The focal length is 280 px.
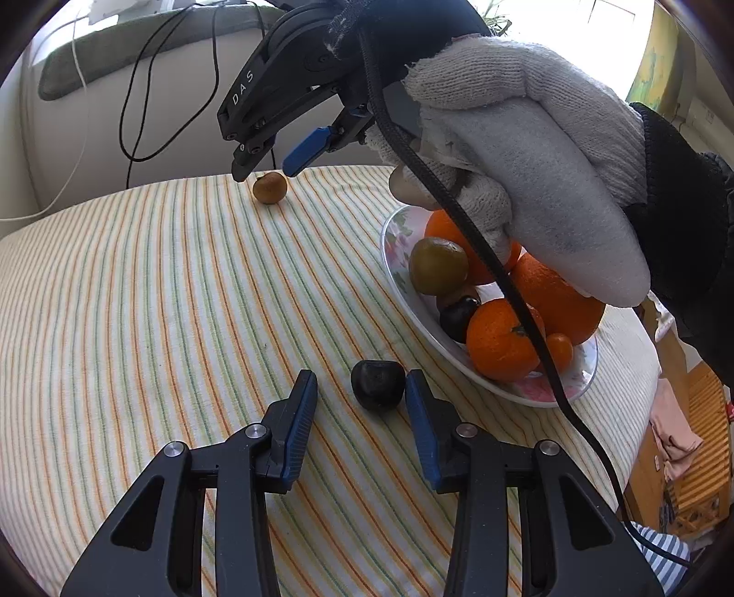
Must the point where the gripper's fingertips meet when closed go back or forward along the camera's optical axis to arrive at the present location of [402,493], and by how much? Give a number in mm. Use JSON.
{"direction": "back", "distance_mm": 31}

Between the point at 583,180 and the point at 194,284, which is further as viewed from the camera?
the point at 194,284

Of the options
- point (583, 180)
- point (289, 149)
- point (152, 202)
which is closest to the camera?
point (583, 180)

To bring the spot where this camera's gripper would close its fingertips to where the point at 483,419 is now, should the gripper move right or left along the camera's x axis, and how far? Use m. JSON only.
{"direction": "right", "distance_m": 0.064}

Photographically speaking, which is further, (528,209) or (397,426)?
(397,426)

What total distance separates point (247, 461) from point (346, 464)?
5.4 cm

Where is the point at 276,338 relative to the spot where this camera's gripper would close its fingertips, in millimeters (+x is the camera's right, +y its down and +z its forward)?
(-42, -18, 6)

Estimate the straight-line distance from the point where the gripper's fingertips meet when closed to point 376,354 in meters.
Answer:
0.019

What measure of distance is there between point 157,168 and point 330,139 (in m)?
0.281

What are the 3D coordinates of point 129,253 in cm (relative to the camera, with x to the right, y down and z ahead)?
(-15.5, -3.5, 13.9)

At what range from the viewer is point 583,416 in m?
0.145

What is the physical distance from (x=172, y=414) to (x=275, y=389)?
0.050 meters

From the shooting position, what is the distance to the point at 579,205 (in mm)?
69

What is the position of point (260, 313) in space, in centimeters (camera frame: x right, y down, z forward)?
(-5.3, 0.4, 14.3)

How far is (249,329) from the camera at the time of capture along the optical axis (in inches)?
5.30

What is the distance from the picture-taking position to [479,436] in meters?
0.071

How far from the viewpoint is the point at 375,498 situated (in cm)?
9.6

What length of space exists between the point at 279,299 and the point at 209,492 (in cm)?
10.5

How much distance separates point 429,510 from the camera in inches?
3.77

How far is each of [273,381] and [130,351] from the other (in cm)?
7.9

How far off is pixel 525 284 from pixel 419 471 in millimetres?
122

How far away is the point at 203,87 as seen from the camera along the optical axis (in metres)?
0.224

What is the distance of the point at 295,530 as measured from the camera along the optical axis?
80 mm

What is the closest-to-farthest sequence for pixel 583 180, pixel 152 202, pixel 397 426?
pixel 583 180
pixel 397 426
pixel 152 202

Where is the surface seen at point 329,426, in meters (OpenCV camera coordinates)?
(-0.014, 0.052, 0.114)

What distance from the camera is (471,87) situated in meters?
0.071
